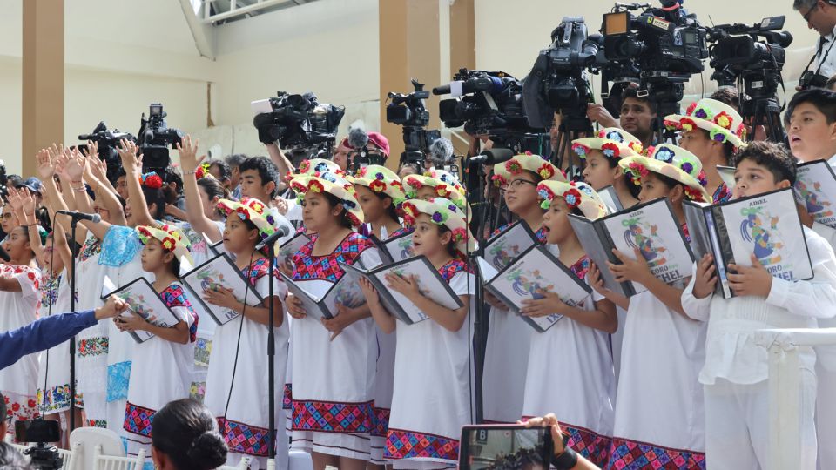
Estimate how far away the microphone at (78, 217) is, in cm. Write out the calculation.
Edges: (55, 213), (101, 219)
Physical size across the line of sight: about 17.9 cm
Apparent size = sqrt((101 - 55)^2 + (219 - 213)^2) = 46 px
Focal length: about 2230 px
Depth = focal length * physical size / apparent size = 2230 * 17.9 / 46 = 867.8 cm
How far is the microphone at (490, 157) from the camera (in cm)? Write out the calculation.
Edges: (467, 161), (513, 152)
Physical size across the line of sight: about 16.9 cm
Apparent size = sqrt((513 - 467)^2 + (161 - 152)^2) = 47 px
Depth = focal length * physical size / apparent size = 2230 * 16.9 / 47 = 801.9 cm
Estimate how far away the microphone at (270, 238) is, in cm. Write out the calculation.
Edges: (255, 248), (289, 228)
Physical size across the line of sight: about 13.7 cm
Apparent size = sqrt((289 - 255)^2 + (248 - 228)^2) = 39 px
Depth = focal length * physical size / apparent size = 2230 * 13.7 / 39 = 783.4 cm
